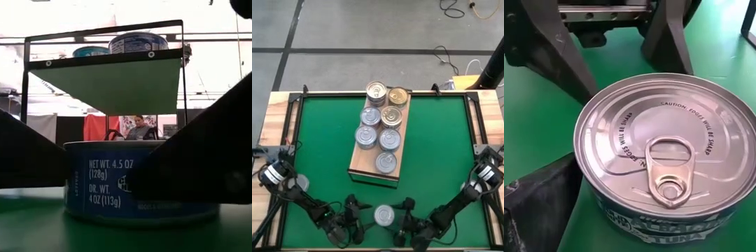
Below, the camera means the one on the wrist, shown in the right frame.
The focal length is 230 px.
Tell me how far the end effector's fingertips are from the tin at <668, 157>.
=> Roughly 0.018 metres
